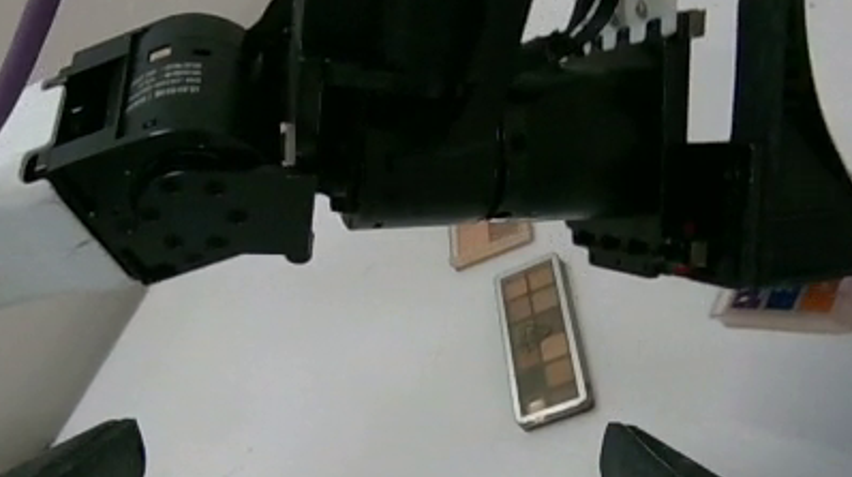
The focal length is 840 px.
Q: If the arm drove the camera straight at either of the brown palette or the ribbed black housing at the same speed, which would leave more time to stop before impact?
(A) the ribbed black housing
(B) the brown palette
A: (B)
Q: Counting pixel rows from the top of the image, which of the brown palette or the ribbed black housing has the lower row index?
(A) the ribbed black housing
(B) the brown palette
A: (A)
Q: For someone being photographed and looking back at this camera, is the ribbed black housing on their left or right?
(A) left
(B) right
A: (A)
